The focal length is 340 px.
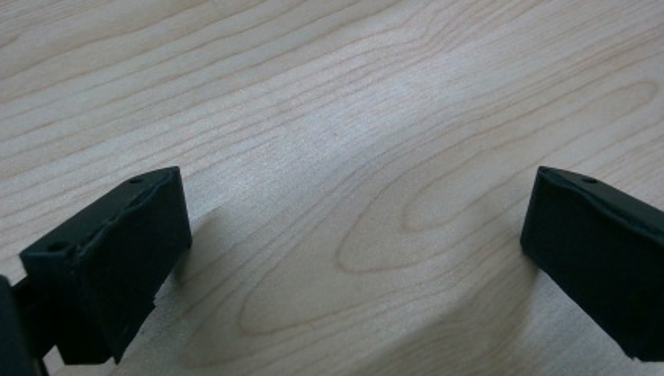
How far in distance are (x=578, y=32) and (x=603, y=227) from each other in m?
0.106

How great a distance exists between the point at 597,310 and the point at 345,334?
0.056m

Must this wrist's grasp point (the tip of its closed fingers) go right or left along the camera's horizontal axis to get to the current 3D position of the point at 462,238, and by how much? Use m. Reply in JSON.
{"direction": "right", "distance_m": 0.029}

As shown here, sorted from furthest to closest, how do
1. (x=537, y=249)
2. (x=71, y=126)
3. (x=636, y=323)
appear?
(x=71, y=126), (x=537, y=249), (x=636, y=323)

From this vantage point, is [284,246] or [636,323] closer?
[636,323]

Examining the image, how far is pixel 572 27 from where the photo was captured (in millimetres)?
134

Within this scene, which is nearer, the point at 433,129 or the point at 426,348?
the point at 426,348

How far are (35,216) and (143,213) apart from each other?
5.9 centimetres

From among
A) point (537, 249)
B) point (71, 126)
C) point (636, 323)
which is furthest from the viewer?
point (71, 126)

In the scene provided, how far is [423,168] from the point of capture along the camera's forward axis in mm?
109

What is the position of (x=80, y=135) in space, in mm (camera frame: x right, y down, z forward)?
(-82, -17, 110)

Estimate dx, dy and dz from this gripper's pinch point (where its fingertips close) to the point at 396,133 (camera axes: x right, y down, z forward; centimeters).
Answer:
(1.2, -2.0, 0.2)

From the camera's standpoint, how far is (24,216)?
0.327 feet

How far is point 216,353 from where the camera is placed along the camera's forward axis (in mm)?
88

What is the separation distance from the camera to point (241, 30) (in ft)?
0.422

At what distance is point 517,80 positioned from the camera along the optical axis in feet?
0.403

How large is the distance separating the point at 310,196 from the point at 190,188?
3.7 centimetres

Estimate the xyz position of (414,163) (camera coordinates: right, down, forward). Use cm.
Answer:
(2.6, -0.8, 10.9)

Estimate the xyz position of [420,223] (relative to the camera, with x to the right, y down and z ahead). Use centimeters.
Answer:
(2.6, 1.0, 10.2)

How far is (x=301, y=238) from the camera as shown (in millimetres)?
99

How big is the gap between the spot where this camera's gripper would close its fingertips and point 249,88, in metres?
0.054

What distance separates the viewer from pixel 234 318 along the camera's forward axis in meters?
0.091

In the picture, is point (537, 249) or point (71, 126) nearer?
point (537, 249)

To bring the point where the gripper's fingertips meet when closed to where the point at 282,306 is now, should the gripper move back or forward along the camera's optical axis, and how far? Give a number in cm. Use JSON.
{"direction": "back", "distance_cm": 1.9}

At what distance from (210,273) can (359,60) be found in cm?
8.8

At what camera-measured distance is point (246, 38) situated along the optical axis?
12.7 cm
